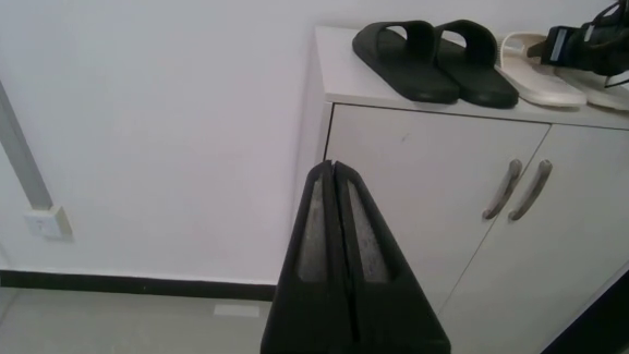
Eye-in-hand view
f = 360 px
> From where the camera sits, does the spot at pixel (355, 20) lie nearer than the spot at pixel (515, 180)?
No.
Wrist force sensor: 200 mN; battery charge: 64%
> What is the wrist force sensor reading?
200 mN
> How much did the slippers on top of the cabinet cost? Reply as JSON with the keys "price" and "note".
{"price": null, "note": "The photo can't show what the slippers cost."}
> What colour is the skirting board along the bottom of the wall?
Black
> Give the depth of the spot at pixel (288, 10) relative to the camera. Answer in m.
Roughly 0.603m.
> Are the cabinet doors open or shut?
Shut
> How far is the cabinet located at (425, 195) from me, looking through this camera? Answer in m.
Roughly 0.463m.
